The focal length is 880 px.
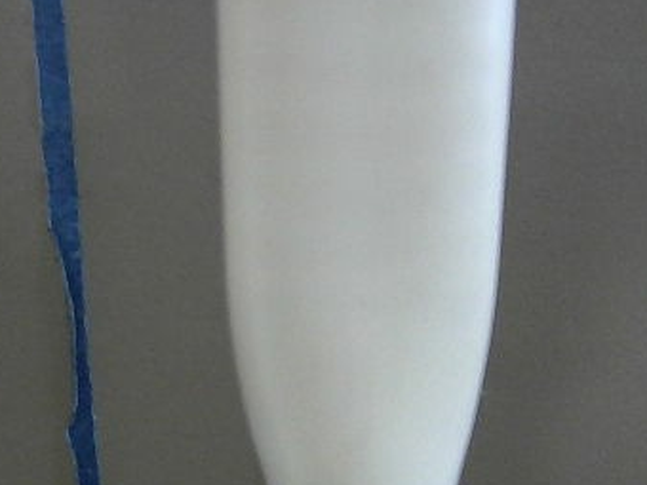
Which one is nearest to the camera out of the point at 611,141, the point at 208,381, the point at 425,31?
the point at 425,31

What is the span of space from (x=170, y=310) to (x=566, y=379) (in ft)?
0.390

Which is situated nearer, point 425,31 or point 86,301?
point 425,31

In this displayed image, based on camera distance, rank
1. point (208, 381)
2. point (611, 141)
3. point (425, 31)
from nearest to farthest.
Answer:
1. point (425, 31)
2. point (611, 141)
3. point (208, 381)

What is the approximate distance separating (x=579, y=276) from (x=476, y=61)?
0.127m

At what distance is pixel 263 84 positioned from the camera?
5.62 inches

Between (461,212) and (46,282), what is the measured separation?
166mm

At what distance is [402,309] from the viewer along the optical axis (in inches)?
5.37

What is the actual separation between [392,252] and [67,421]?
0.573 ft

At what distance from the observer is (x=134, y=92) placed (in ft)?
0.840

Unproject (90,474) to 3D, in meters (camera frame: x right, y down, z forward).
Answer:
(-0.074, 0.074, 0.277)

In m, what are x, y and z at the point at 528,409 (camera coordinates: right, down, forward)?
(0.060, 0.049, 0.263)

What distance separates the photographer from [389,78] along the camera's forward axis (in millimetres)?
139

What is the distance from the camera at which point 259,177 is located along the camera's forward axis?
14.2cm

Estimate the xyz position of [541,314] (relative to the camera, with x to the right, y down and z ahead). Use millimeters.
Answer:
(63, 21, 258)

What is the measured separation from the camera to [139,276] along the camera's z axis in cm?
26.5

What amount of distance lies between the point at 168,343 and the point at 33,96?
0.085 meters

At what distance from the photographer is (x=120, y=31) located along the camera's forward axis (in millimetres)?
253

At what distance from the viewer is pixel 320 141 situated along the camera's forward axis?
5.43 inches

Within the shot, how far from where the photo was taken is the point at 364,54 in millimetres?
139

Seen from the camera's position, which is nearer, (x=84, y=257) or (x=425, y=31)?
(x=425, y=31)

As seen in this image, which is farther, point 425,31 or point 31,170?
point 31,170
